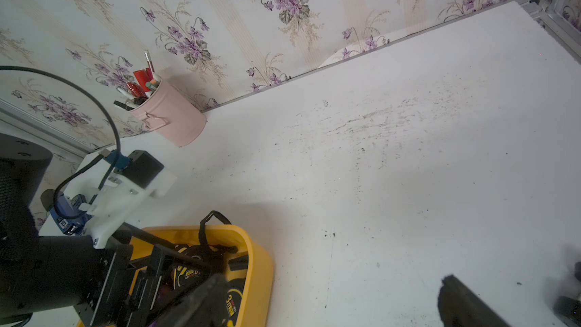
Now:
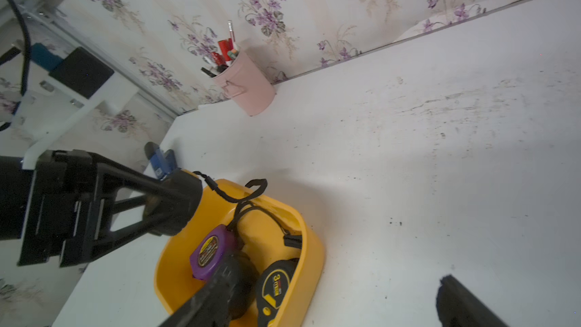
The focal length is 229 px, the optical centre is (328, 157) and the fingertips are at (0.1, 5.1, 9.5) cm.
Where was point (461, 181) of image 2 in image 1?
[379, 188]
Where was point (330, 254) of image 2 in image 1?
[275, 274]
